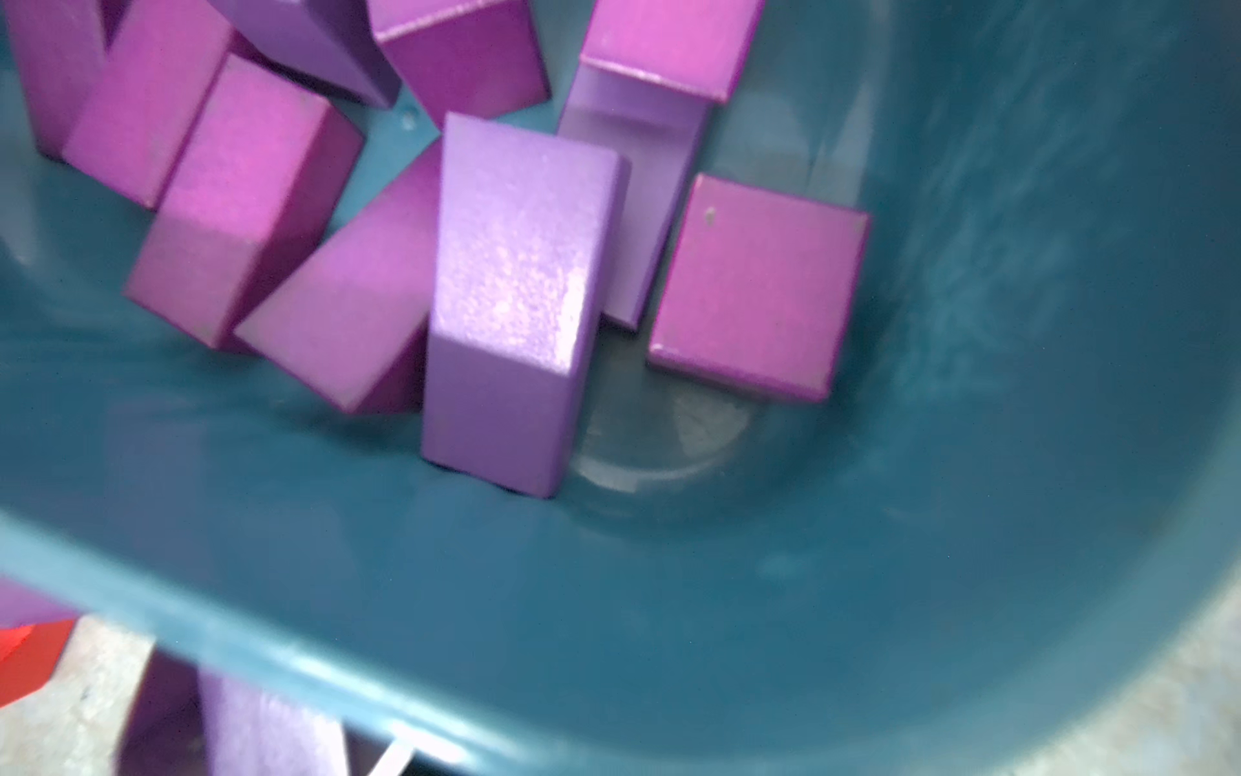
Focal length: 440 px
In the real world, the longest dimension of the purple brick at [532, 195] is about 0.064 meters.
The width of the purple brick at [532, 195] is 0.032 meters.
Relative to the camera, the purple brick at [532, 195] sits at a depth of 0.078 meters.
